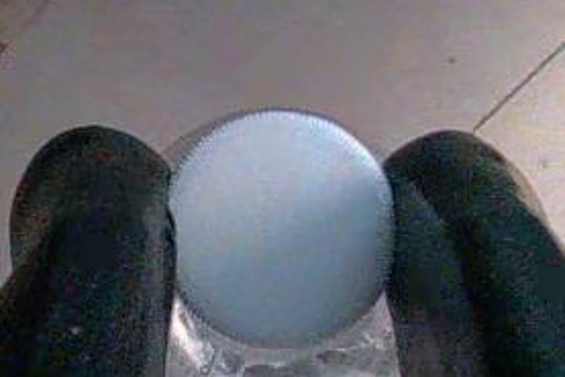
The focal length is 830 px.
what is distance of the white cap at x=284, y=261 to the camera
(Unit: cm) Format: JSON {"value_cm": 9.4}
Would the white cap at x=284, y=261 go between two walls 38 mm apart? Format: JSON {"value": true}
